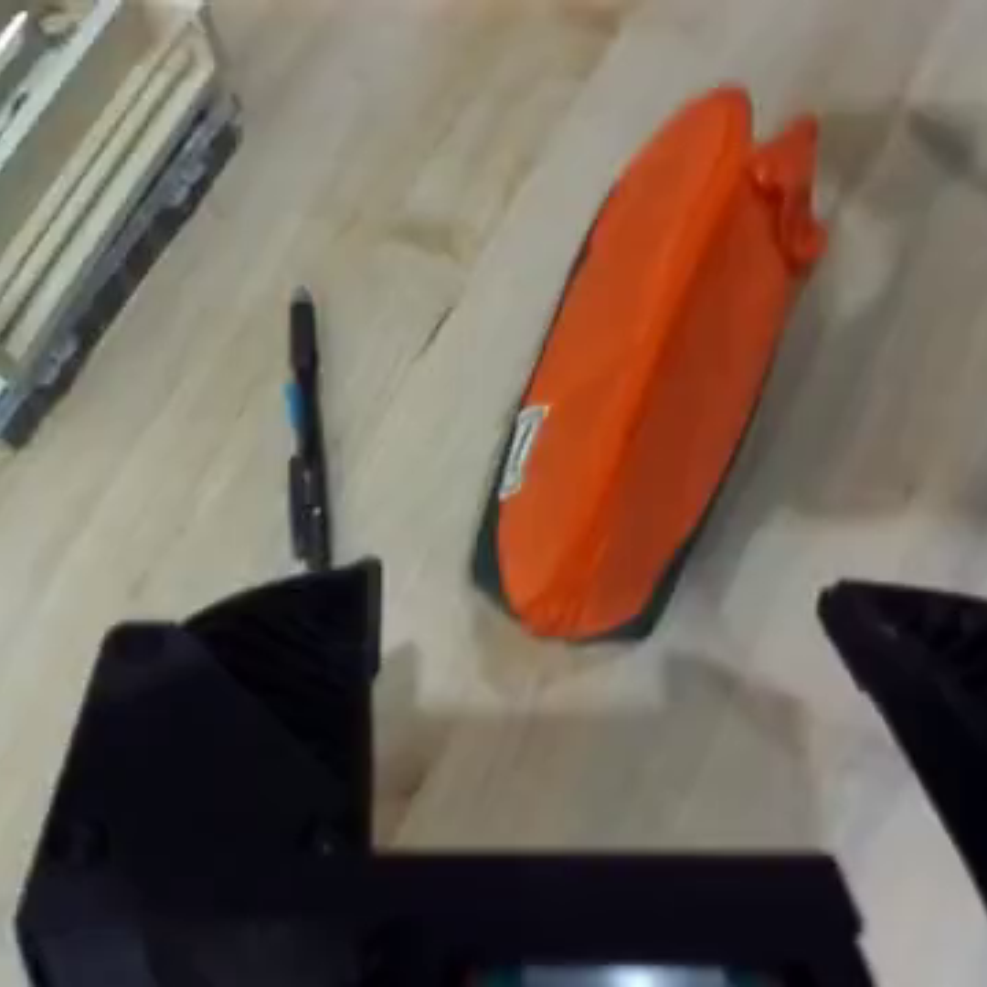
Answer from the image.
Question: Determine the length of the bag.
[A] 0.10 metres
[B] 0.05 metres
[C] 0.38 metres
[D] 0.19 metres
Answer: D

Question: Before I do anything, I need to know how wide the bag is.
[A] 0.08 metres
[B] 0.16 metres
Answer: A

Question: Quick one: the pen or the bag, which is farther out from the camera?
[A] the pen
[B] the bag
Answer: A

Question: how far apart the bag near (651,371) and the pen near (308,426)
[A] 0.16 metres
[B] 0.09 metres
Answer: A

